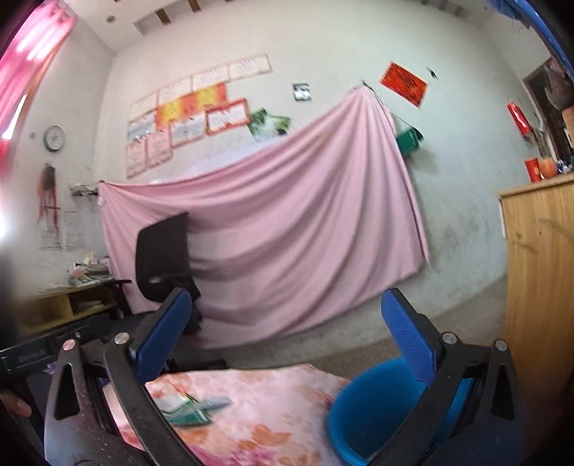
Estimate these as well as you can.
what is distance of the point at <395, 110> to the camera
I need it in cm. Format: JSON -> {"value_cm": 116.0}
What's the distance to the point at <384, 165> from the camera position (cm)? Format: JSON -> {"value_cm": 108.2}
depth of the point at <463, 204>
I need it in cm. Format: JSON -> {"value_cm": 110.6}
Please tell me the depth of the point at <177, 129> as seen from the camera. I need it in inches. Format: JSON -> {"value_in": 48.6}
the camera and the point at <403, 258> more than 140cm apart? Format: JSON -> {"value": false}
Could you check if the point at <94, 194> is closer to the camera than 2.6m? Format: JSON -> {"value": true}
